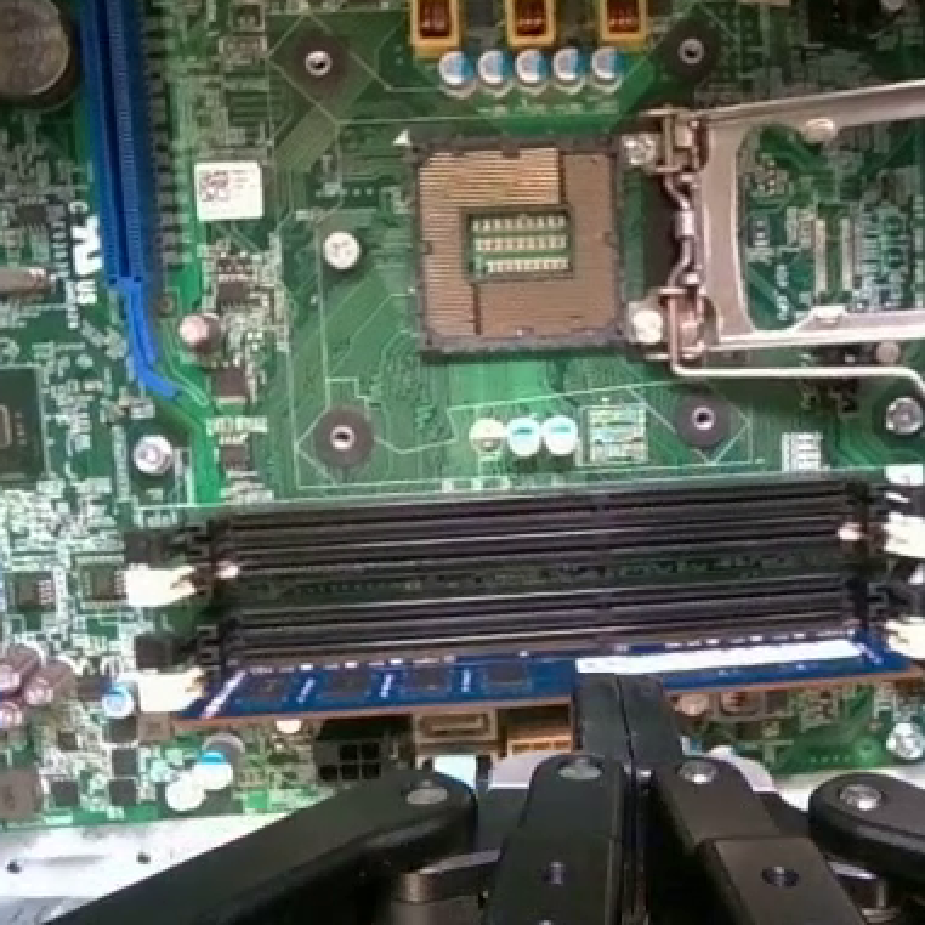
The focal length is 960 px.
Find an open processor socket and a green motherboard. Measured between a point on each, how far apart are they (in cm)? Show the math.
Open processor socket: pixel (525, 248), depth ≈ 19.5 cm
Green motherboard: pixel (331, 343), depth ≈ 19.6 cm
Difference in the image plane ≈ 4.4 cm
Depth difference = 19.6 - 19.5 = 0.1 cm
Distance = √(difference in the image plane² + depth difference²) = √(4.4² + 0.1²) = 4.4 cm
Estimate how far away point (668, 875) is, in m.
0.109
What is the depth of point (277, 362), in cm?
19.6
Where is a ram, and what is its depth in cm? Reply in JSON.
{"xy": [404, 685], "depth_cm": 18.6}
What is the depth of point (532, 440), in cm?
19.2
